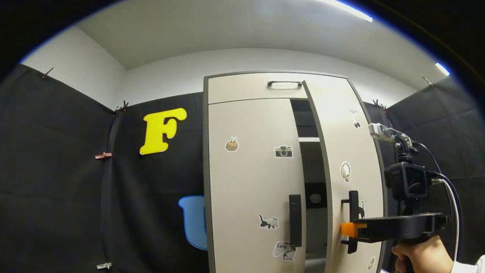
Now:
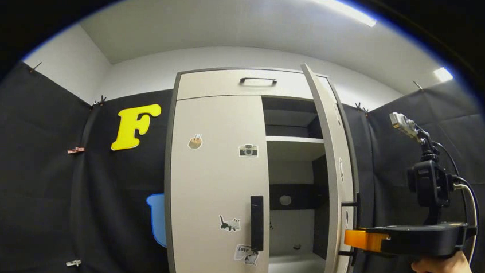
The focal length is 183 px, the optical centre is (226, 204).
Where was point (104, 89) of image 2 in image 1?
[123, 94]
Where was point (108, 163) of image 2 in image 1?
[136, 168]
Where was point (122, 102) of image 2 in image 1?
[146, 107]
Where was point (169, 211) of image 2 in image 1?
[210, 212]
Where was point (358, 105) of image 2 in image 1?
[375, 102]
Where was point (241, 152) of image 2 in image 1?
[276, 153]
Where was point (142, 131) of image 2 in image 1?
[170, 135]
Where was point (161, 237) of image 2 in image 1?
[197, 237]
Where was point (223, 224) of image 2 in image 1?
[263, 222]
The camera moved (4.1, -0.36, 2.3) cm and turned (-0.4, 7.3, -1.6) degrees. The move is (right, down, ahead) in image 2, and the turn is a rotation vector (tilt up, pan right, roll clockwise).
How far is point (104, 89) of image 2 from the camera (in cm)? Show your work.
In image 1: (123, 94)
Lens distortion: too large to triangulate
Depth ≈ 84.7 cm
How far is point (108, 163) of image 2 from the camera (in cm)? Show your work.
In image 1: (136, 168)
Lens distortion: too large to triangulate
Depth ≈ 84.0 cm
